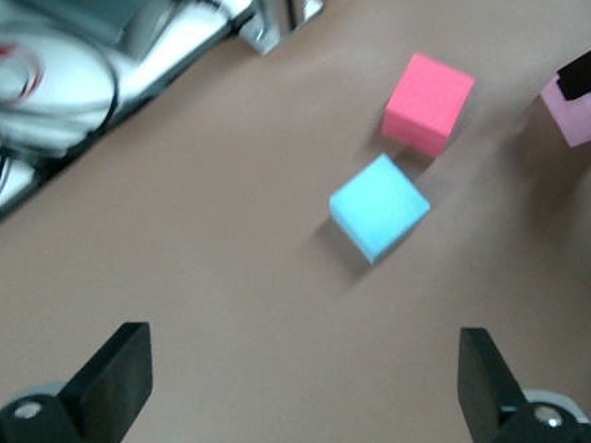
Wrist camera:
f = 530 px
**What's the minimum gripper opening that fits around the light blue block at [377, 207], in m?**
0.068 m

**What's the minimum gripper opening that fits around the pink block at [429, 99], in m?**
0.059 m

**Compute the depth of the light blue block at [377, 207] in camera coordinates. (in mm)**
429 mm

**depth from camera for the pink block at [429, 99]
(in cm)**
45.8 cm

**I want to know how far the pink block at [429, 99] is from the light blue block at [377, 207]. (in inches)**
4.2 in

